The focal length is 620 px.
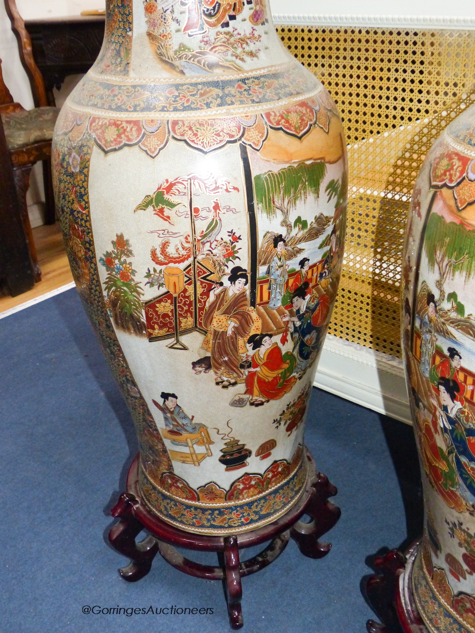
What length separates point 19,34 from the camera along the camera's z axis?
2988mm

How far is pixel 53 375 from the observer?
211 cm

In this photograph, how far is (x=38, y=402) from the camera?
1973 millimetres

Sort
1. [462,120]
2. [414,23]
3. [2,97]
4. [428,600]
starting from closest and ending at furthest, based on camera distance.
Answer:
[462,120] < [428,600] < [414,23] < [2,97]

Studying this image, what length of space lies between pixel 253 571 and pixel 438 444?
2.03 feet

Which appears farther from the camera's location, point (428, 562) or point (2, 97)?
point (2, 97)

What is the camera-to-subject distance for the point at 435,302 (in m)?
0.81

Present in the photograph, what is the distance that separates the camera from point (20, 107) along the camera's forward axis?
115 inches

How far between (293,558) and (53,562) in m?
0.56

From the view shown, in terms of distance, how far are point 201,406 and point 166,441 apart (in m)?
0.15

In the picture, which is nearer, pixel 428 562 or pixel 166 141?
pixel 166 141

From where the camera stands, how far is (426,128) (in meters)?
1.39

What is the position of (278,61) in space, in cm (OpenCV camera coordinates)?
(7, -41, 100)

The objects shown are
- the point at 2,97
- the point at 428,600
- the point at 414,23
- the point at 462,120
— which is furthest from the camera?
the point at 2,97

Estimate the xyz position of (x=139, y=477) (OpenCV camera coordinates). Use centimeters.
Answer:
(-22, 37, 141)

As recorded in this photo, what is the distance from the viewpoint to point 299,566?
1395 millimetres

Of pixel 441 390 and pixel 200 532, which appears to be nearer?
pixel 441 390

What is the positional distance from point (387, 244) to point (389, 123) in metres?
0.30

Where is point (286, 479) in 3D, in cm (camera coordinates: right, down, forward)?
(11, 35, 132)

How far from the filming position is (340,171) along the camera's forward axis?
1.02 m

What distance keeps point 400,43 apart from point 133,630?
1.38m

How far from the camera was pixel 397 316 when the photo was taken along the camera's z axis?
165 centimetres

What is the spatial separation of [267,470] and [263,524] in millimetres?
128
